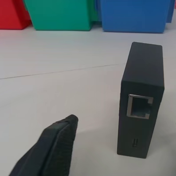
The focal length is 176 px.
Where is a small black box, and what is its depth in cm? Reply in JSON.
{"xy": [142, 88], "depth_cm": 8.4}
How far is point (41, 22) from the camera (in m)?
0.305
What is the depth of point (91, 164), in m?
0.109
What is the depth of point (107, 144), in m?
0.120
